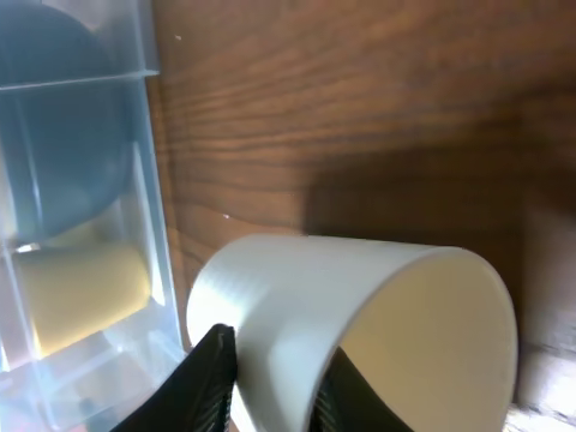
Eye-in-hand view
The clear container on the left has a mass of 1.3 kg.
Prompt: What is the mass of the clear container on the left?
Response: 1.3 kg

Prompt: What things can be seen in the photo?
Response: white cylindrical object, clear container with blue and yellow items, black gripper fingers, wooden surface

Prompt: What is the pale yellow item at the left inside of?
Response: a clear container

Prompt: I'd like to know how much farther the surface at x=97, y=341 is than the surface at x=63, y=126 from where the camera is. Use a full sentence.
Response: In this image, the surface at x=97, y=341 is behind the surface at x=63, y=126 by roughly 3 inches.

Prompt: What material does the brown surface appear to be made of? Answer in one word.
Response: wood

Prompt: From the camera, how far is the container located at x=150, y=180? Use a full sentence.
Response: The container located at x=150, y=180 sits 10 inches from the camera.

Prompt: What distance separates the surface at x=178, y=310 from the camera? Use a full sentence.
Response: The surface at x=178, y=310 lies at roughly 11 inches from the camera.

